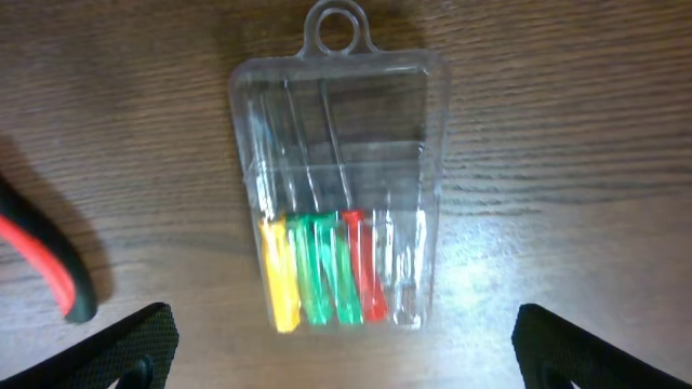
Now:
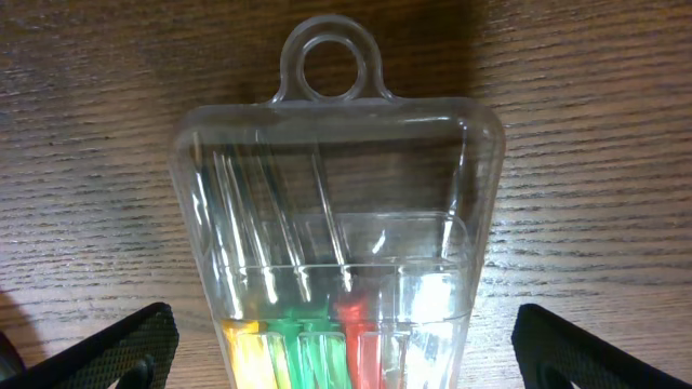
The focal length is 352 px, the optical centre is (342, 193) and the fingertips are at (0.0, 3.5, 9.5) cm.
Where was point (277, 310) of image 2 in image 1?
[298, 216]
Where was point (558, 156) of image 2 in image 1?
[495, 98]
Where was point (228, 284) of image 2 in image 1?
[265, 187]
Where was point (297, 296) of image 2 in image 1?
[313, 204]
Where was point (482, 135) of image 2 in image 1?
[440, 81]
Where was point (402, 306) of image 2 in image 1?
[390, 200]
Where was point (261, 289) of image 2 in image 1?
[286, 194]
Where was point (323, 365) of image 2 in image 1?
[332, 251]
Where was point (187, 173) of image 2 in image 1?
[241, 106]
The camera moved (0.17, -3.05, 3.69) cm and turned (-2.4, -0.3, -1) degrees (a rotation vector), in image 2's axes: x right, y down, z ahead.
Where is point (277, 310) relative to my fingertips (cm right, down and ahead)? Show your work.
In image 1: (298, 216)
Lens distortion: small
Corrected for the turn = (298, 216) rotated by (2.4, 0.3, 1) degrees = (300, 200)
Disparity in y = 200 − 310 = -110 px
Pixels from centre = 200 − 193 = 7 px
Depth = (focal length × move down − pixels from centre × move ahead) / disparity = (352 × (-3.05) − 7 × 3.69) / (-110) = (-1073.6 − 25.83) / (-110) = -1099.43 / (-110) = 10.0 cm
Right of the camera = (x − centre x) × depth / focal length = (277 − 342) × 10.0 / 352 = -1.8 cm
Down from the camera = (y − centre y) × depth / focal length = (310 − 193) × 10.0 / 352 = 3.3 cm
From the fingertips = (right, down, depth) − fingertips = (-1.8, 3.3, 10.0) − (0.0, 3.5, 9.5) = (-1.8, -0.2, 0.5) cm
Between the fingers? maybe
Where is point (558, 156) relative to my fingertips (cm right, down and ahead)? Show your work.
In image 1: (495, 98)
Lens distortion: small
Corrected for the turn = (495, 98) rotated by (2.4, 0.3, 1) degrees = (501, 85)
Disparity in y = 85 − 156 = -71 px
Pixels from centre = 85 − 193 = -108 px
Depth = (focal length × move down − pixels from centre × move ahead) / disparity = (352 × (-3.05) − (-108) × 3.69) / (-71) = (-1073.6 − (-398.52)) / (-71) = -675.08 / (-71) = 9.5 cm
Right of the camera = (x − centre x) × depth / focal length = (558 − 342) × 9.5 / 352 = 5.8 cm
Down from the camera = (y − centre y) × depth / focal length = (156 − 193) × 9.5 / 352 = -1.0 cm
From the fingertips = (right, down, depth) − fingertips = (5.8, -1.0, 9.5) − (0.0, 3.5, 9.5) = (5.8, -4.5, 0.0) cm
Between the fingers? no
